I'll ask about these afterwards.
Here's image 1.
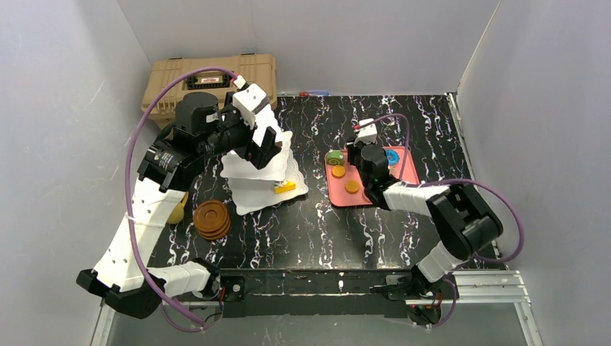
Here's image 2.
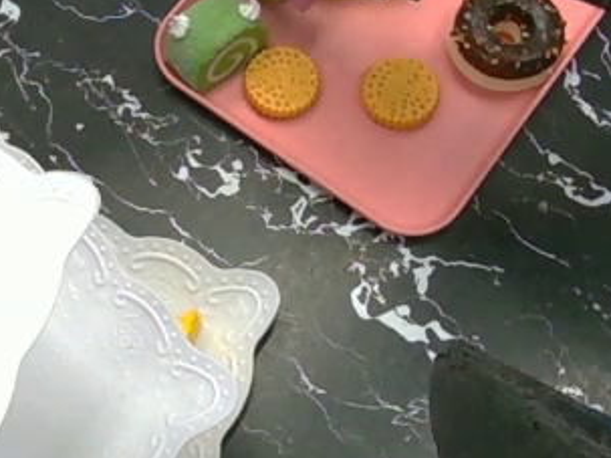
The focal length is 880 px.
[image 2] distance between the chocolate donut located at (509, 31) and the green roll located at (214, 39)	18.6 cm.
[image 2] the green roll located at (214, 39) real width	6.1 cm.
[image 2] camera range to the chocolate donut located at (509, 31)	54.1 cm.
